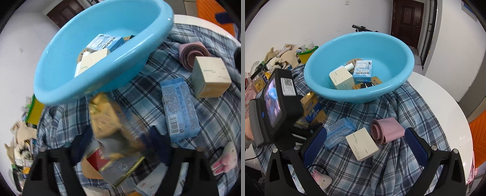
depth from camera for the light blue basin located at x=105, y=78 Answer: About 6.3 centimetres.
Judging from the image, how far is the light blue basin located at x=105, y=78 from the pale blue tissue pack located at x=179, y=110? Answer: approx 9.3 centimetres
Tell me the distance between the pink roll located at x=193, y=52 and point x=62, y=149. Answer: Straight line: 20.5 centimetres.
